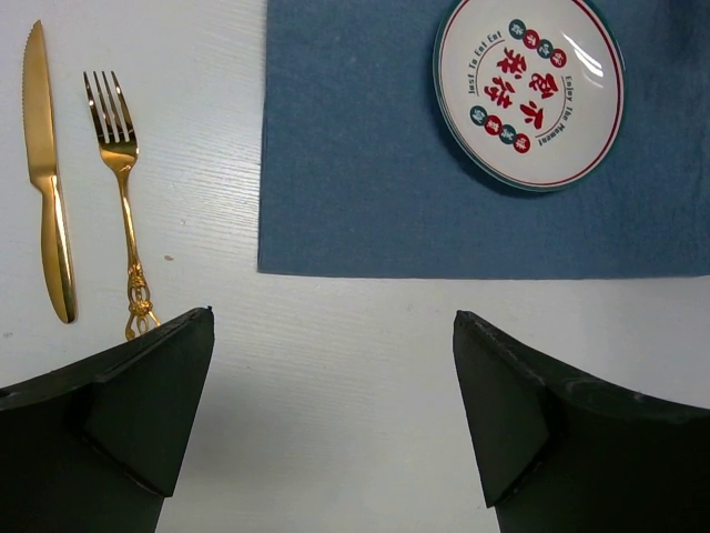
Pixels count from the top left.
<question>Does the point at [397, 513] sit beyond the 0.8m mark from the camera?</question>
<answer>no</answer>
